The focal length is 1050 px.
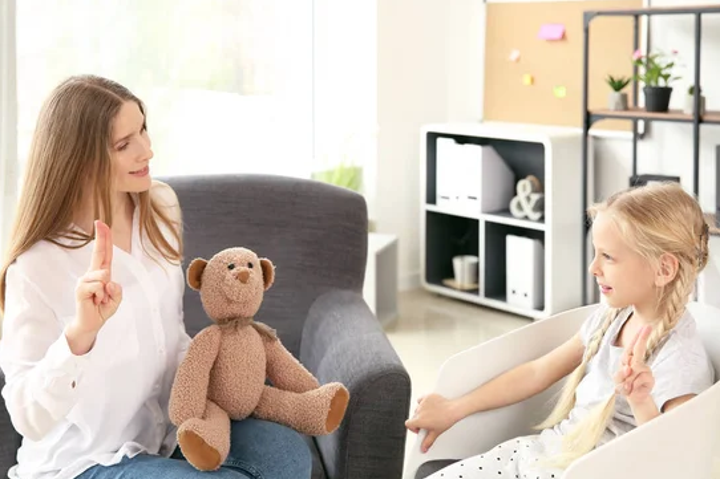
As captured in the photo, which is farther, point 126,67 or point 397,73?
point 397,73

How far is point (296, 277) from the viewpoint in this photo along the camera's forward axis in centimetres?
240

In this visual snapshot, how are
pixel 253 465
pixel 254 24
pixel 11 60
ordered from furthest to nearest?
pixel 254 24, pixel 11 60, pixel 253 465

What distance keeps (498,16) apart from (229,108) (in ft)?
4.21

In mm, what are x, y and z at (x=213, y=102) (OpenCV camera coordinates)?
(-610, -568, 4364)

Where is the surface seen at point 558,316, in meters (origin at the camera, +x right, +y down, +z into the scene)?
(0.39, 0.15, 2.08)

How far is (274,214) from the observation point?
2409 mm

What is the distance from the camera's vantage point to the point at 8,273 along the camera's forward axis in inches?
67.0

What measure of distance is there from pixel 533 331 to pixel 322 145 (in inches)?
113

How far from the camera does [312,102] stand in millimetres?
4827

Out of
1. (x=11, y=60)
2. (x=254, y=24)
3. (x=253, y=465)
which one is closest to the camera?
(x=253, y=465)

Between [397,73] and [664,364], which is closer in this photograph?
[664,364]

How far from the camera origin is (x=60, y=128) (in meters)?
1.73

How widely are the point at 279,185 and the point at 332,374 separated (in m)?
0.58

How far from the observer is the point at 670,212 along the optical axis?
179cm

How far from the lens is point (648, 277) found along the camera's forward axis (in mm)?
1795

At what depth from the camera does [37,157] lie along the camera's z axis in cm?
174

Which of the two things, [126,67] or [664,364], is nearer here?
[664,364]

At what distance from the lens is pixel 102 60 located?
3.91m

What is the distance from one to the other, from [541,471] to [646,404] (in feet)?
0.74

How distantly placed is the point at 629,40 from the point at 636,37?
9 centimetres

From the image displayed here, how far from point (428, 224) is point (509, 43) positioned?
35.1 inches

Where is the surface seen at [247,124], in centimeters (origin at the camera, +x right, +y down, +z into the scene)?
(-48, -50, 452)
